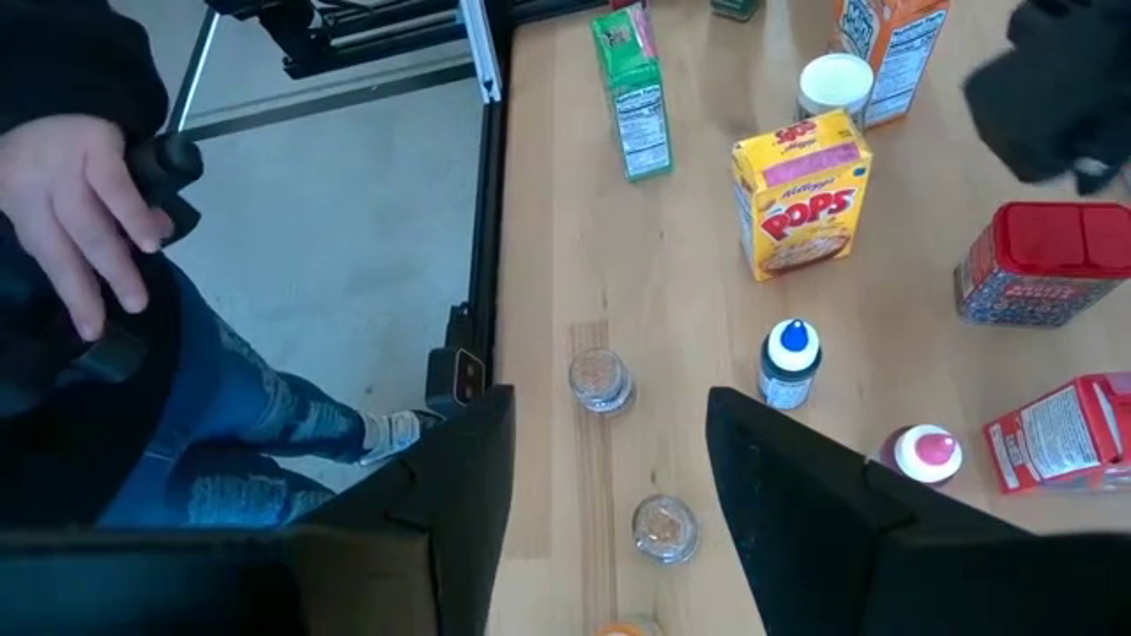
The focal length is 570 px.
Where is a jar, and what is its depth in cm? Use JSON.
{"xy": [1043, 265], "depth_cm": 32.1}
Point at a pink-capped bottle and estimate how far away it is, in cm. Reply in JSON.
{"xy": [921, 454], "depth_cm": 28.6}
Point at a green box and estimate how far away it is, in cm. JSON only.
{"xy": [631, 89], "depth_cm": 41.7}
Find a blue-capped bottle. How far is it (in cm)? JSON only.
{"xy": [790, 361], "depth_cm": 32.5}
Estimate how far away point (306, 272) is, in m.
1.722
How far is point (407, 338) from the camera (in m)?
1.533
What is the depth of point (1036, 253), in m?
0.324
